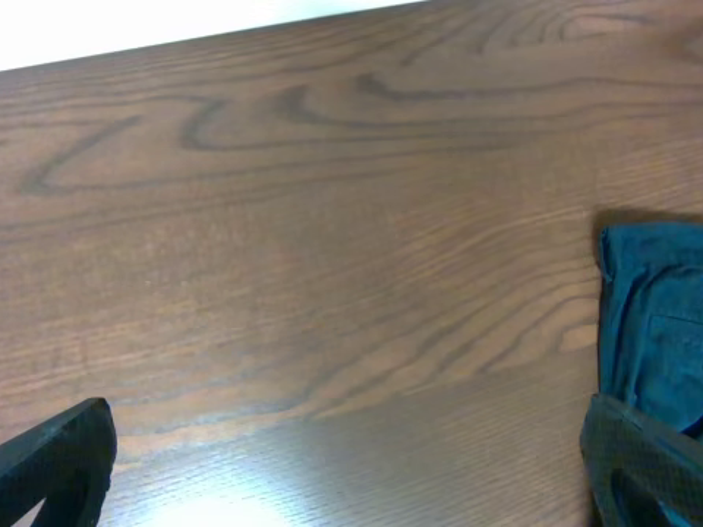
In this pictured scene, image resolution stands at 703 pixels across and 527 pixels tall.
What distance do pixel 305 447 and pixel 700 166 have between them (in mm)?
454

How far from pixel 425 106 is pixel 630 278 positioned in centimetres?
23.8

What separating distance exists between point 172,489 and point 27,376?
0.147 metres

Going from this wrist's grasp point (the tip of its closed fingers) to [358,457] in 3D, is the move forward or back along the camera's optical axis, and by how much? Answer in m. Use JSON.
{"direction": "forward", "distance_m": 0.296}

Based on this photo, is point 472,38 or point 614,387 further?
point 472,38

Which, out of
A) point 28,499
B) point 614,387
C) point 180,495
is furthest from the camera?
point 614,387

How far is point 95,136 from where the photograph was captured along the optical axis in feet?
1.325

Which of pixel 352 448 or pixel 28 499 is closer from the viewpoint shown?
pixel 28 499

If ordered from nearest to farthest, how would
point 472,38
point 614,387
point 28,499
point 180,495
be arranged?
point 28,499 → point 180,495 → point 614,387 → point 472,38

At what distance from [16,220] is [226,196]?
17.3 centimetres

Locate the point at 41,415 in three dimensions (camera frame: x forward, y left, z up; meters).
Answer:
(0.370, 0.245, -0.120)

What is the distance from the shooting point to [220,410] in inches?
15.15

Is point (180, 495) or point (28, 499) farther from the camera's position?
point (180, 495)

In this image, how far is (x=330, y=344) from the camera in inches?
15.78

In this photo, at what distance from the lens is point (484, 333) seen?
16.36 inches

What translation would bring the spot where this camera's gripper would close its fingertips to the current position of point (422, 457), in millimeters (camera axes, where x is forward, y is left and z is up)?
(301, -61, -127)

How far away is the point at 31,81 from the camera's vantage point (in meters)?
0.404

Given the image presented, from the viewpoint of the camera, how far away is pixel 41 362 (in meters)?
0.375

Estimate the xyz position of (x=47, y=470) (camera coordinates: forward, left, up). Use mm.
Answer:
(74, 48, -33)

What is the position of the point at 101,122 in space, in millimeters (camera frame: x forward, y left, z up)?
(406, 217, 123)

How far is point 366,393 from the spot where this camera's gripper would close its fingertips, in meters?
0.313

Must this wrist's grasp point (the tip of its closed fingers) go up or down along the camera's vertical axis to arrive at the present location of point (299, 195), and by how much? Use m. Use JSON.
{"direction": "up", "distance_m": 0.094}

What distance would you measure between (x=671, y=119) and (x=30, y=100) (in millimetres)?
594

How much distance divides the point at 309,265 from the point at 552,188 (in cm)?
23.6

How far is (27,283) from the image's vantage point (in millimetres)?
382

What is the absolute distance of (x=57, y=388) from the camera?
37.4 cm

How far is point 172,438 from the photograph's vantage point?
0.378m
